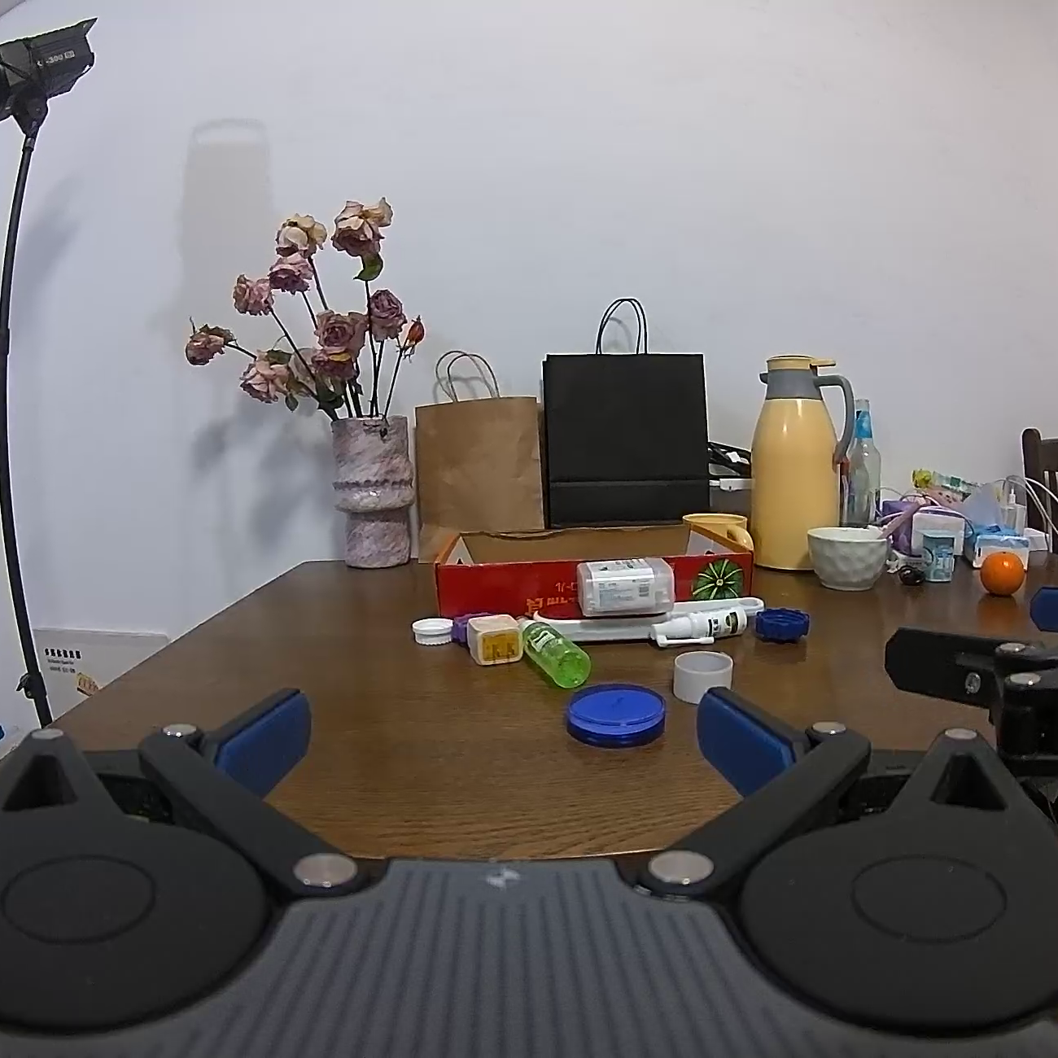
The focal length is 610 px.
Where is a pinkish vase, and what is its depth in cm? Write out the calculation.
Pixel: (370, 449)
Endpoints: (335, 493), (413, 491)
Apparent size = √((413 − 335)² + (493 − 491)²) = 78 px
True size ≈ 12.4 cm
Depth = focal length × true size / apparent size = 610 × 12.4 / 78 = 97.0 cm
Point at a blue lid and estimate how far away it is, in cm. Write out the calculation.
Pixel: (610, 714)
Endpoints: (566, 715), (664, 715)
Apparent size = 664 − 566 = 98 px
True size ≈ 6.4 cm
Depth = focal length × true size / apparent size = 610 × 6.4 / 98 = 39.8 cm
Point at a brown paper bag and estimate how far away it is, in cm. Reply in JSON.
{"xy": [474, 449], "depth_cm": 96.6}
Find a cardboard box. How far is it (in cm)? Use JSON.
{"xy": [515, 574], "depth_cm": 58.9}
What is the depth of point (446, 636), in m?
0.571
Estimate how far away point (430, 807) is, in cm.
30.2
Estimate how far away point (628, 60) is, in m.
0.889
